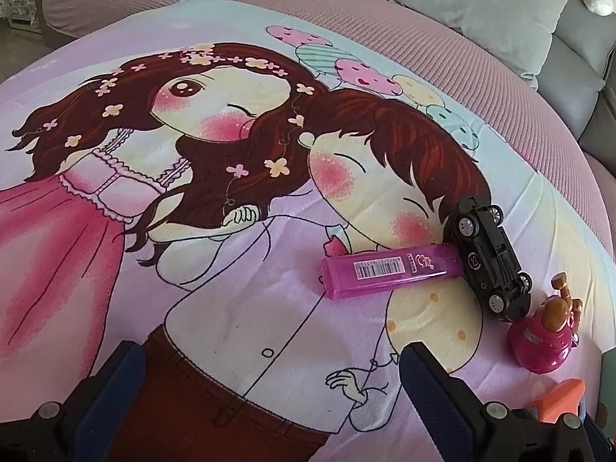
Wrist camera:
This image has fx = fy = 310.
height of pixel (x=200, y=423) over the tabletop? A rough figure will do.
0 cm
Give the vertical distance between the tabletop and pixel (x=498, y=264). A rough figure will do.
2 cm
